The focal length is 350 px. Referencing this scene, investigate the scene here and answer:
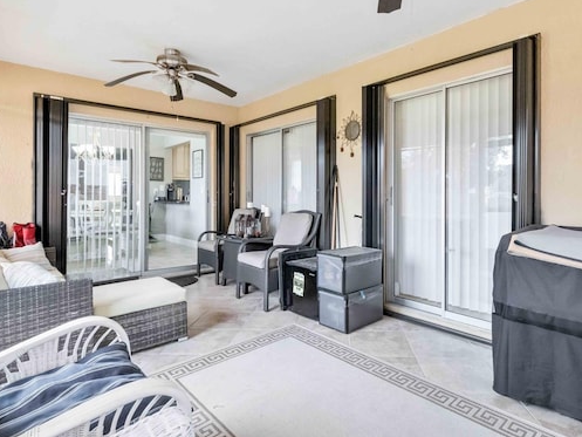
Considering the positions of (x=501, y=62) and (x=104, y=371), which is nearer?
(x=104, y=371)

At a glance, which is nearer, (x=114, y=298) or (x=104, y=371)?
(x=104, y=371)

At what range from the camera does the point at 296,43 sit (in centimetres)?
325

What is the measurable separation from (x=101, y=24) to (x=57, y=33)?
20.9 inches

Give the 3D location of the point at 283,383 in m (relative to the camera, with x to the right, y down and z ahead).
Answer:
(-0.03, 1.01, 2.17)

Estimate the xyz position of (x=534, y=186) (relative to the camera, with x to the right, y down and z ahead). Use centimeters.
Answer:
(172, -22, 230)

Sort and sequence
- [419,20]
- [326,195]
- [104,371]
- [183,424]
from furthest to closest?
[326,195], [419,20], [104,371], [183,424]

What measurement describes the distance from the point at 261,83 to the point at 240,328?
9.98ft

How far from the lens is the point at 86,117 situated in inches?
174

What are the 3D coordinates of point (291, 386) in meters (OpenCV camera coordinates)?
(0.01, 1.01, 2.14)

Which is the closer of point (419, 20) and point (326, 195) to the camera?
point (419, 20)

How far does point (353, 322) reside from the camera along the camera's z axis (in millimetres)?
2958

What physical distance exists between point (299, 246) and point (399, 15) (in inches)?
93.1

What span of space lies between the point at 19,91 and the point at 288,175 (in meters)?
3.12

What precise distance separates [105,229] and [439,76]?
435 centimetres

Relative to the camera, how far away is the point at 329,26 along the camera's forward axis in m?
2.88

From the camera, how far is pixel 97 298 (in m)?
2.75

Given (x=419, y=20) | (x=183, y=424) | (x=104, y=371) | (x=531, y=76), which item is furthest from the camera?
(x=419, y=20)

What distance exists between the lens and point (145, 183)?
4905 millimetres

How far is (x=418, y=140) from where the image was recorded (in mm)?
3263

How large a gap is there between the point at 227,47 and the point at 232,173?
2429 mm

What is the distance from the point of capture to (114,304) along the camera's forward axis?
2632mm

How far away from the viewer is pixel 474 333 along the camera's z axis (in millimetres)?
2722
